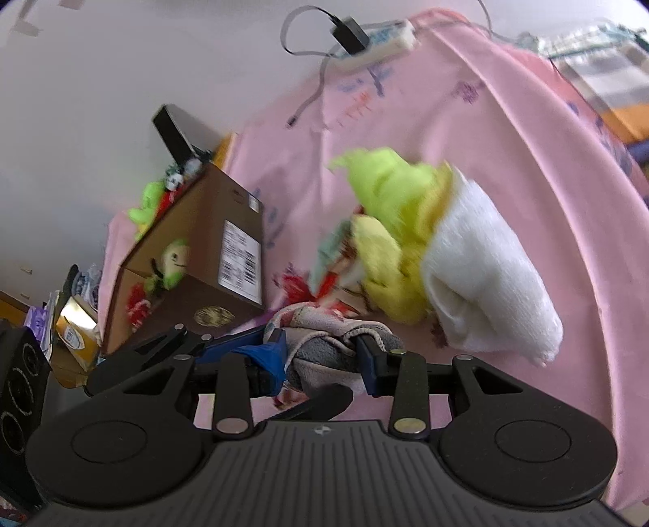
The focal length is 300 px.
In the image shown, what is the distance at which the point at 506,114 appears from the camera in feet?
0.826

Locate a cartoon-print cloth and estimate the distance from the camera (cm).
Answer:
(336, 260), 29.3 cm

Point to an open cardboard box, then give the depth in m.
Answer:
[195, 242], 0.308 m

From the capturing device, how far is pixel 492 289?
0.158 metres

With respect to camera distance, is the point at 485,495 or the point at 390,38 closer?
the point at 485,495

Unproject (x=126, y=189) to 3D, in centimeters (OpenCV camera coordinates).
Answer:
(-65.8, -24.9, 83.1)

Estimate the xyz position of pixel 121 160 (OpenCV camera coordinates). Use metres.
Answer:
(-0.620, -0.319, 0.733)

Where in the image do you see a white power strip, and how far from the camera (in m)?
(377, 45), 0.440 m

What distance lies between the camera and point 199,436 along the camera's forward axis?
5.0cm

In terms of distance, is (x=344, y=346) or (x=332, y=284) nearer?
(x=344, y=346)

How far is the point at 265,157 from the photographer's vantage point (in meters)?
0.547

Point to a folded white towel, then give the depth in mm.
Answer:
(486, 260), 161 mm

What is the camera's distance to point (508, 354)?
17.9 cm

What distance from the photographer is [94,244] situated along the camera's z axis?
1.038 meters

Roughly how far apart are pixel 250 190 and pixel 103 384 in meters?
0.434

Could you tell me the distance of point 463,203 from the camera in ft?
0.641

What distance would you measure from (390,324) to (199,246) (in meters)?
0.214

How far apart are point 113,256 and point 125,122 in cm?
44.3

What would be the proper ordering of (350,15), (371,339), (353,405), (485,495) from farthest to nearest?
(350,15), (353,405), (371,339), (485,495)

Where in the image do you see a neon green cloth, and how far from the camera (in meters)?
[388, 186], 0.242 meters

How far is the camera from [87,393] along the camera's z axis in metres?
0.128

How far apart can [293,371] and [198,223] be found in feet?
0.810

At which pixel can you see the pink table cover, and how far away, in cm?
[486, 121], 26.7 cm
